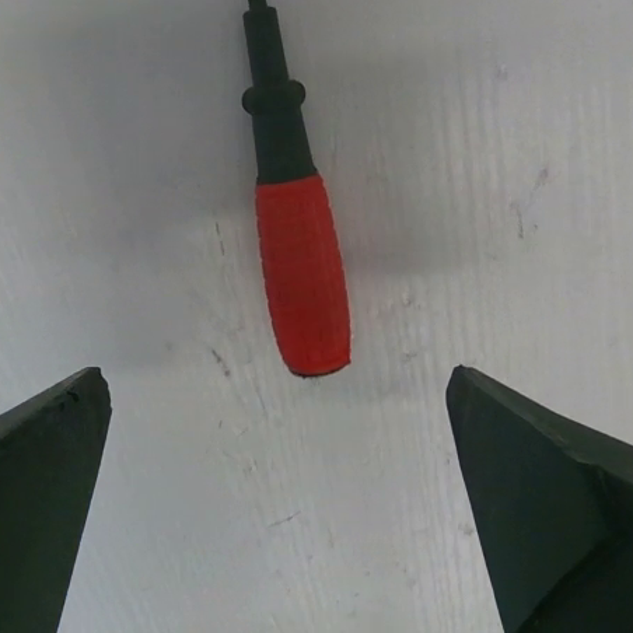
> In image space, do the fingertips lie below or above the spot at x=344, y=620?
above
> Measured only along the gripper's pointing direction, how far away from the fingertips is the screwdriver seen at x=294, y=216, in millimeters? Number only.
40
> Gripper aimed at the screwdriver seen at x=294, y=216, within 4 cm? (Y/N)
Y
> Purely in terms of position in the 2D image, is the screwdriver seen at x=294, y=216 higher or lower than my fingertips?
higher
